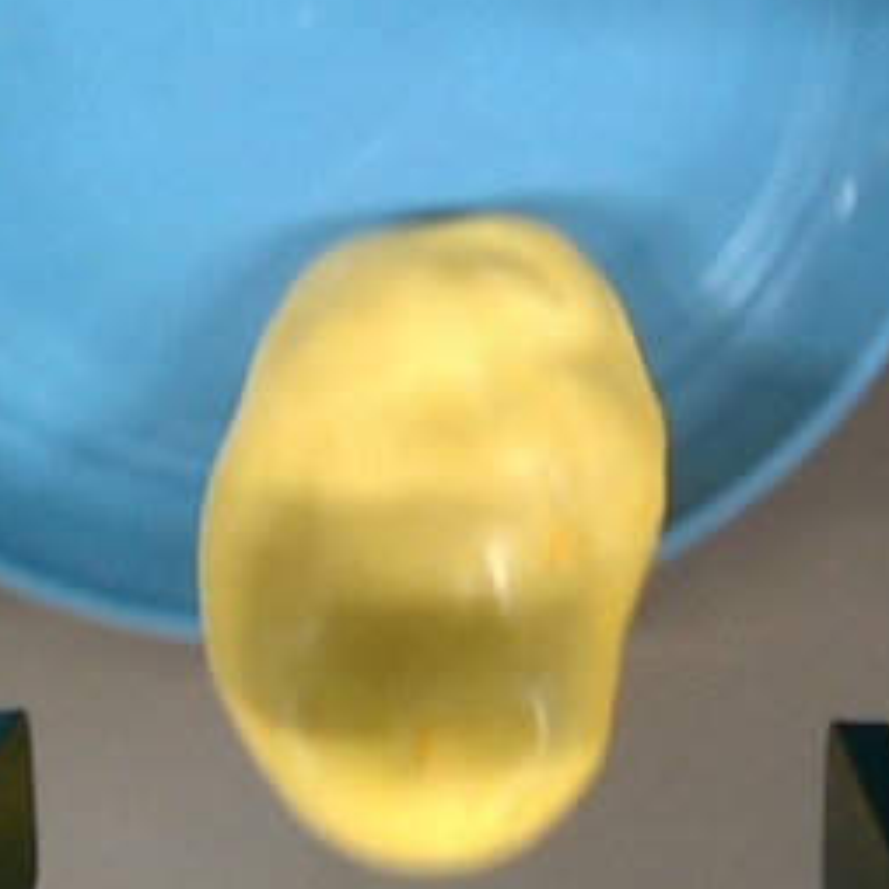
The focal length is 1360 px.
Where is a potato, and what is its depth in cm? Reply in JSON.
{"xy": [432, 530], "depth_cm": 17.5}
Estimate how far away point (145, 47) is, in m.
0.205
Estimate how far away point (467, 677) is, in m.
0.175
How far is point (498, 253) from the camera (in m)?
0.200
